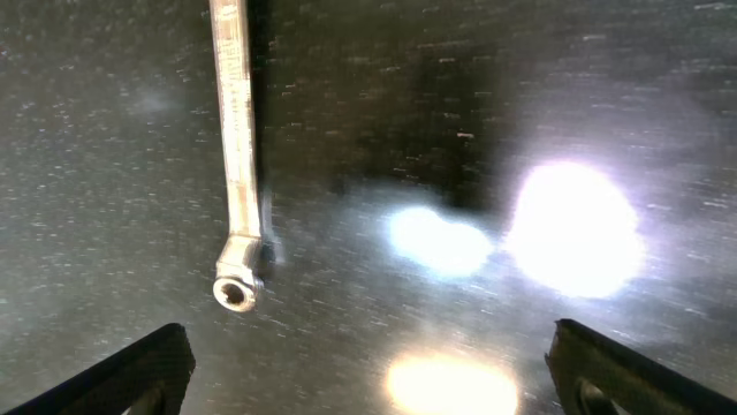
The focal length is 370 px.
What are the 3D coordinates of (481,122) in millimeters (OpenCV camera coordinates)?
(45, -32, 138)

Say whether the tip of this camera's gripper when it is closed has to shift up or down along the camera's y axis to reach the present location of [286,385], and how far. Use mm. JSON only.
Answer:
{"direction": "down", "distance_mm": 55}

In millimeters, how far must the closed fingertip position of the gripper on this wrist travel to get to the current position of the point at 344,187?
74

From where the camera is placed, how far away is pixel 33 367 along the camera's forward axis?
0.23 m

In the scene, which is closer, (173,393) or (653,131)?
(173,393)

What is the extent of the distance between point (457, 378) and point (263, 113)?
0.14 m

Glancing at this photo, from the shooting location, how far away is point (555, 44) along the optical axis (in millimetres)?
127

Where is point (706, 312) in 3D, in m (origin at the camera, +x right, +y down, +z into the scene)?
(0.131, 0.040, 0.140)

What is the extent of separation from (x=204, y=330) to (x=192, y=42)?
0.14 m

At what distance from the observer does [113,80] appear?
0.537 feet

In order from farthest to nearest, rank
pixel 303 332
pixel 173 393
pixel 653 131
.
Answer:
pixel 303 332
pixel 653 131
pixel 173 393

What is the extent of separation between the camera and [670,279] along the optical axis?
0.465ft

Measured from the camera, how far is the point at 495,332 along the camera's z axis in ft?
0.52

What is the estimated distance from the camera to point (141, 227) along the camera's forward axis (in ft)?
0.60

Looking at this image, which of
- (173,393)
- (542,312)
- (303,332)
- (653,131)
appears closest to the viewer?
(173,393)

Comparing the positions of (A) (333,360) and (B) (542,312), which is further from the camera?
(A) (333,360)

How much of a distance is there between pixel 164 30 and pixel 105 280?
0.431 feet

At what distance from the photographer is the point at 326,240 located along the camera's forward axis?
16.4cm

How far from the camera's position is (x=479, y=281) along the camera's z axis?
155 millimetres

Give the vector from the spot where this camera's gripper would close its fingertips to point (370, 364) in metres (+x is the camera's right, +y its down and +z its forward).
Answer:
(0.004, 0.038, 0.080)

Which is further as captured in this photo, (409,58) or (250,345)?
(250,345)

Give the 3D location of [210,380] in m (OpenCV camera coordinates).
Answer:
(-0.081, 0.093, 0.200)

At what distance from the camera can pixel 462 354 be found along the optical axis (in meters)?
0.17

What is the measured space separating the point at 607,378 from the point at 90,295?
23.4cm

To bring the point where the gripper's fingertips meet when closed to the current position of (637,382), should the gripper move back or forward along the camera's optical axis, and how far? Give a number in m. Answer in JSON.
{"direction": "back", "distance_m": 0.030}

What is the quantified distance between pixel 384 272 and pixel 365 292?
13 millimetres

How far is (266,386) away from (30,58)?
0.19 meters
